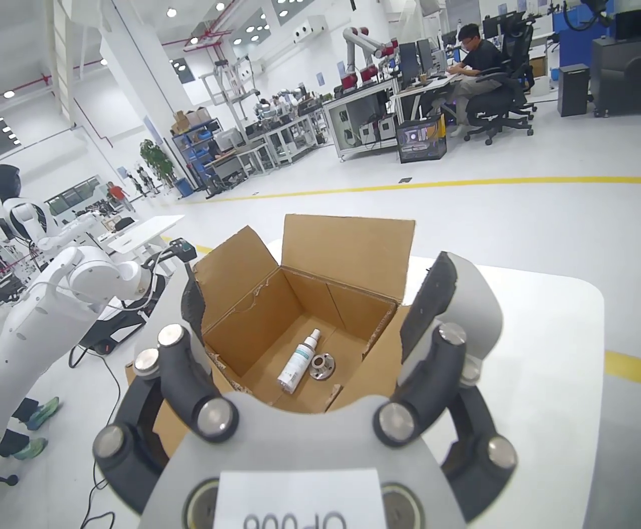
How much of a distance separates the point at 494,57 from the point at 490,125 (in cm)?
72.2

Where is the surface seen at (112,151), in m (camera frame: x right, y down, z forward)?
(-5.091, -2.777, 6.017)

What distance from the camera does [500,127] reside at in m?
2.53

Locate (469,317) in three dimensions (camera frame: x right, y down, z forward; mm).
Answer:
(54, 20, 78)

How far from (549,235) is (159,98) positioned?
7259mm

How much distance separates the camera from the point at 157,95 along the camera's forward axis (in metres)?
5.32

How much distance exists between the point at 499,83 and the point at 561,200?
5.795ft

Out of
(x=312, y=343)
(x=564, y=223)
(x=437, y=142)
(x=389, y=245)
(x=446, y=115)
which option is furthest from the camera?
(x=446, y=115)

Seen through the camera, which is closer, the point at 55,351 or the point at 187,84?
the point at 55,351

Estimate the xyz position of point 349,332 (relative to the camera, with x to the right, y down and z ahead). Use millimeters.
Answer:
(88, 165, 526)

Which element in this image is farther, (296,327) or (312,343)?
(296,327)

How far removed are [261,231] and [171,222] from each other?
0.99m

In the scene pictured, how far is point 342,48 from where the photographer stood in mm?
5154

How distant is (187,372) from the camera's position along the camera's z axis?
0.230 feet

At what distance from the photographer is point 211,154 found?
568.5 cm

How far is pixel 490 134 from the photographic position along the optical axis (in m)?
2.52

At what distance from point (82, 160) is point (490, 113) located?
27.849 feet

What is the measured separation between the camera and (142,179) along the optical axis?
20.480 feet

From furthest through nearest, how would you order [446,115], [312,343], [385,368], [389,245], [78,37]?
[78,37] > [446,115] > [312,343] > [389,245] > [385,368]

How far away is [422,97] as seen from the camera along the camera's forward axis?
8.946 feet

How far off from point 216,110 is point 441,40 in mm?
5282

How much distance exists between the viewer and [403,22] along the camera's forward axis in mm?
4566
